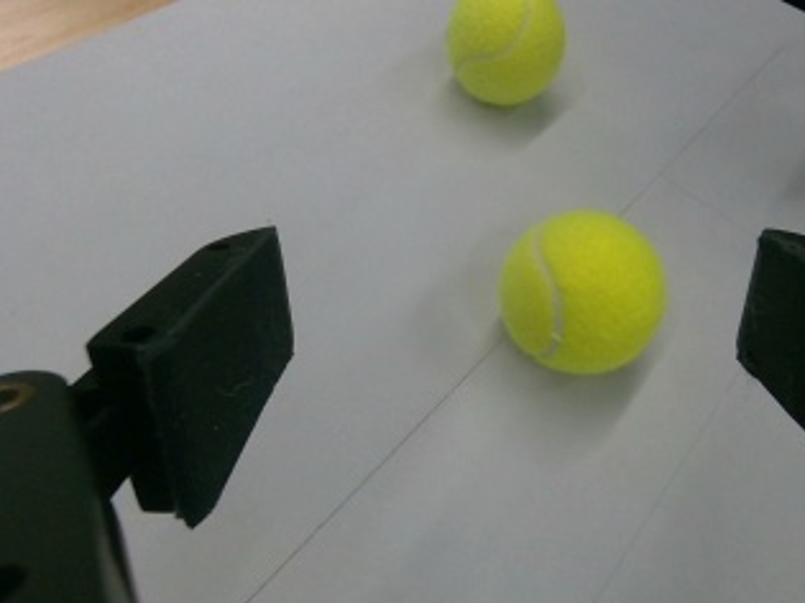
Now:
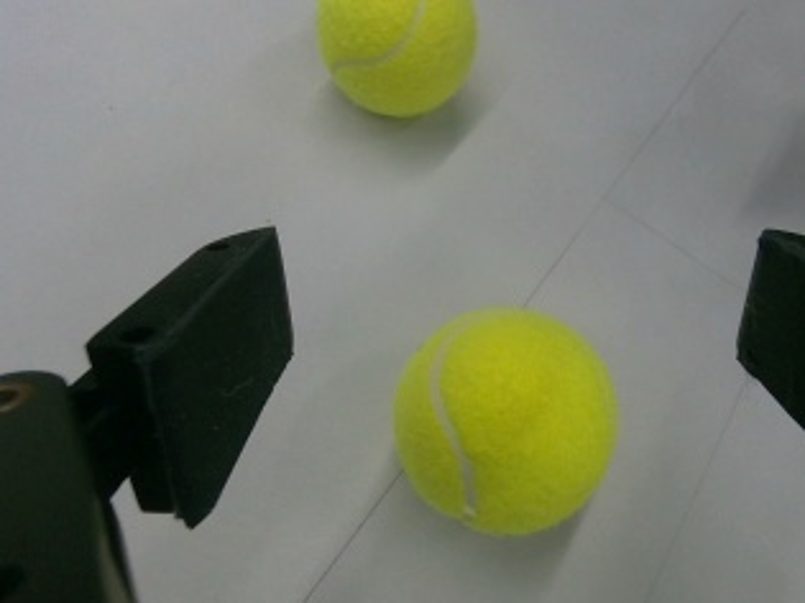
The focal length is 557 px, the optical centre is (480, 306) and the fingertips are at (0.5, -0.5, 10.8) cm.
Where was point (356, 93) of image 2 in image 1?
[472, 83]
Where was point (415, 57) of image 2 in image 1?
[521, 54]
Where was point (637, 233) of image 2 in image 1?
[687, 202]
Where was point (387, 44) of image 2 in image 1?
[501, 44]
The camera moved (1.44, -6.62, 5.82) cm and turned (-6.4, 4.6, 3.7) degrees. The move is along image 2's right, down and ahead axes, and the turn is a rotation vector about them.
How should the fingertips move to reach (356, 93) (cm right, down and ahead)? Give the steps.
Match in image 1: (472, 83)
Lens distortion: small
Without the rotation = (472, 83) rotated by (6.4, -4.6, -3.7) degrees = (408, 8)
Shift in y = 8 - 93 = -85 px
Pixels from centre = 8 - 306 = -298 px
Depth = (focal length * move down - pixels from centre * move ahead) / shift = (557 * (-6.62) - (-298) * 5.82) / (-85) = (-3687.34 - (-1734.36)) / (-85) = -1952.98 / (-85) = 23.0 cm
Right of the camera = (x - centre x) * depth / focal length = (356 - 480) * 23.0 / 557 = -5.1 cm
Down from the camera = (y - centre y) * depth / focal length = (93 - 306) * 23.0 / 557 = -8.8 cm
From the fingertips = (right, down, depth) - fingertips = (-5.1, -8.8, 23.0) - (0.5, -0.5, 10.8) = (-5.6, -8.3, 12.2) cm
If I closed now, would that point be between the fingertips? no
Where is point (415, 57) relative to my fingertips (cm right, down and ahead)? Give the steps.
Match in image 1: (521, 54)
Lens distortion: small
Without the rotation = (521, 54) rotated by (6.4, -4.6, -3.7) degrees = (458, -26)
Shift in y = -26 - 57 = -83 px
Pixels from centre = -26 - 306 = -332 px
Depth = (focal length * move down - pixels from centre * move ahead) / shift = (557 * (-6.62) - (-332) * 5.82) / (-83) = (-3687.34 - (-1932.24)) / (-83) = -1755.1 / (-83) = 21.1 cm
Right of the camera = (x - centre x) * depth / focal length = (415 - 480) * 21.1 / 557 = -2.5 cm
Down from the camera = (y - centre y) * depth / focal length = (57 - 306) * 21.1 / 557 = -9.4 cm
From the fingertips = (right, down, depth) - fingertips = (-2.5, -9.4, 21.1) - (0.5, -0.5, 10.8) = (-3.0, -8.9, 10.3) cm
If I closed now, would that point be between the fingertips? no
